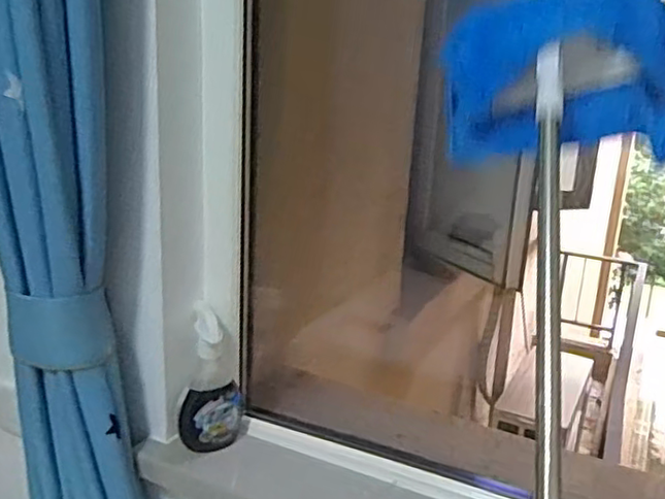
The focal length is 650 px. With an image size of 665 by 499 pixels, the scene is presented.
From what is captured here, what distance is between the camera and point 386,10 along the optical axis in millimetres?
1338

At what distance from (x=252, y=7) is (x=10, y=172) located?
0.35 m

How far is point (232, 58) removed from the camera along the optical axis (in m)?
0.87

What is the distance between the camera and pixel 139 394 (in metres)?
0.88

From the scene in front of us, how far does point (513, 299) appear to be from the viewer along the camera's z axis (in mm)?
2452

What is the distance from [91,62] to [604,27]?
532 mm

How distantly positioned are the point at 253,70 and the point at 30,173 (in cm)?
29.7

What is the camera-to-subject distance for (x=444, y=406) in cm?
221.5

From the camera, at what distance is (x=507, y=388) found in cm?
242.7

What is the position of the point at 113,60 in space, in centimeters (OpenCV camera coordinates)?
(-24.6, -21.3, 74.2)

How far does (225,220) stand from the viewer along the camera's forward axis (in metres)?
0.91

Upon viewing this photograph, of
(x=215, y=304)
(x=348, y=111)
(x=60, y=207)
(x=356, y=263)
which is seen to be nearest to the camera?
(x=60, y=207)

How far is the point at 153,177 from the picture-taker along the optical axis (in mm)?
811

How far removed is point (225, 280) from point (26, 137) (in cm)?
31.9

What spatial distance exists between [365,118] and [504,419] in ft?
3.93

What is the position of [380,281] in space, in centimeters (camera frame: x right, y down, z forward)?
(11.7, 7.8, 156.6)

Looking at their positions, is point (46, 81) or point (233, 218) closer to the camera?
point (46, 81)

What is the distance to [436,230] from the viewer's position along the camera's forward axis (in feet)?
6.55

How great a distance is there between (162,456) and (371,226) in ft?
2.41

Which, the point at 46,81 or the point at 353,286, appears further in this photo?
the point at 353,286

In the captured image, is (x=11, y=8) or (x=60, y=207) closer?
(x=11, y=8)

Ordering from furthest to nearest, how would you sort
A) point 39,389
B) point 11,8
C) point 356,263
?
point 356,263 → point 39,389 → point 11,8

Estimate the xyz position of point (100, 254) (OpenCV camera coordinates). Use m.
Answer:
(-0.282, 0.006, 0.802)
